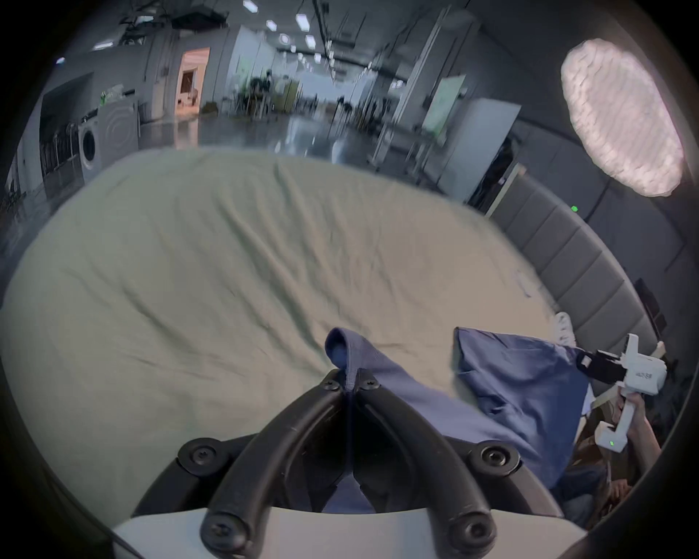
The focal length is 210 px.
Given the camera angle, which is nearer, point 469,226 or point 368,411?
point 368,411

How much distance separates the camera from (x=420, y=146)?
8.639 ft

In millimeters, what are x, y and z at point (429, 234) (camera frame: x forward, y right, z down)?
(579, 238, -136)

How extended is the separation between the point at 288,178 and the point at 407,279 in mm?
447

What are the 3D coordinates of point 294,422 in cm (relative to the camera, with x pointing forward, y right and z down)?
(6.1, -2.0, 5.0)

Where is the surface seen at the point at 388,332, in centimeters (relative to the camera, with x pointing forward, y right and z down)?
(29.6, 5.7, 7.6)

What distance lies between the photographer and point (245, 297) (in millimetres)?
256

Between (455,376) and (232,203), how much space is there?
1.753 ft

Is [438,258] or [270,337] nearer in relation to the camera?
[270,337]

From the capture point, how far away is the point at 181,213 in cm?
31.5

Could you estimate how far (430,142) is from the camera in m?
2.572

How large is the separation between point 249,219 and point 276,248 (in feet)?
0.325

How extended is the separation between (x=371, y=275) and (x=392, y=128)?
291.4cm

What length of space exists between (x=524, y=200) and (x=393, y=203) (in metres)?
0.798

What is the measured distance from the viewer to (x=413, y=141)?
2529 mm

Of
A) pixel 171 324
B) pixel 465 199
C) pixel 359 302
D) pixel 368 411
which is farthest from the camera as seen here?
pixel 465 199

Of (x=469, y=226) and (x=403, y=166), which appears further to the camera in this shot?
(x=403, y=166)

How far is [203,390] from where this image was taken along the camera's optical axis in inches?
6.42

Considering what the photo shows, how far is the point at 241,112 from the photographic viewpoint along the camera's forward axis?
150.32 inches

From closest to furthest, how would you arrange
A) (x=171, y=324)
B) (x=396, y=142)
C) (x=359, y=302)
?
(x=171, y=324) → (x=359, y=302) → (x=396, y=142)

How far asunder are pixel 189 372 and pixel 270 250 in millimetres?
222

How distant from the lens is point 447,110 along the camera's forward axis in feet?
8.436

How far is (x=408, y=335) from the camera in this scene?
30.3cm
